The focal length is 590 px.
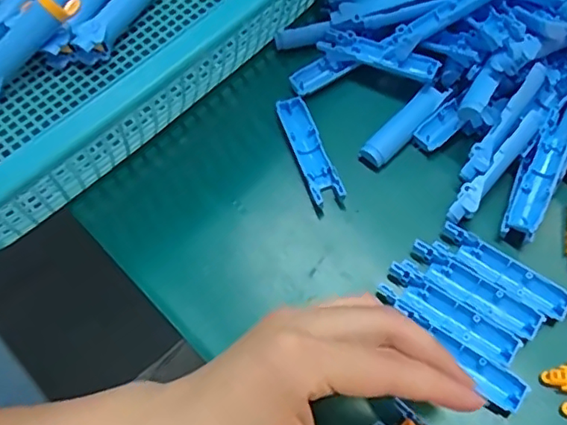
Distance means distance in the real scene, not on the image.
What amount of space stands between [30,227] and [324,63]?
0.680 feet

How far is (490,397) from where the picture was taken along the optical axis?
293mm

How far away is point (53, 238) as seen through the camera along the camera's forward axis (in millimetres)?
1001

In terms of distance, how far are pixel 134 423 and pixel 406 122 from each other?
232mm

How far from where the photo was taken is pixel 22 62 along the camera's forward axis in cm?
39.0

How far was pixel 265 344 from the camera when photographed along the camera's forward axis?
243mm

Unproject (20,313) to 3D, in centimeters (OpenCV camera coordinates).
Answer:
(-47.4, 18.3, 108.8)

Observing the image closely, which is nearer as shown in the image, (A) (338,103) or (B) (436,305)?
(B) (436,305)

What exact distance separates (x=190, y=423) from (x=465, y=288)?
0.165 m

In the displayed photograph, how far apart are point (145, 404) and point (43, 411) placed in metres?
0.060

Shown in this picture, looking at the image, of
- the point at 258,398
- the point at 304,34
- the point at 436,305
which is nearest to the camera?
the point at 258,398

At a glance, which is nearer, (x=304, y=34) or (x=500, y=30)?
(x=500, y=30)

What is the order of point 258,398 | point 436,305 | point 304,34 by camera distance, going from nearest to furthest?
point 258,398, point 436,305, point 304,34

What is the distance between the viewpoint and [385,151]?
1.173ft

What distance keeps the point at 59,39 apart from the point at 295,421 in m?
0.290

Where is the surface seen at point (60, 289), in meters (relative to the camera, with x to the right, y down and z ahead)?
(-0.403, 0.140, 1.088)

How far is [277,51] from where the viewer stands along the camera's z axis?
40.3 cm

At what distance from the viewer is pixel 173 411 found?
247mm

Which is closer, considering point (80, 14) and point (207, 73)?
point (207, 73)

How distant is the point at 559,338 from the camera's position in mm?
313

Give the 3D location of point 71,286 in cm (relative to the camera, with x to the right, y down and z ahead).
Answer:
(-38.4, 13.5, 109.2)

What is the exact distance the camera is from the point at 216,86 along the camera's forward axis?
0.386 m

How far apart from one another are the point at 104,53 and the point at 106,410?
0.237 meters
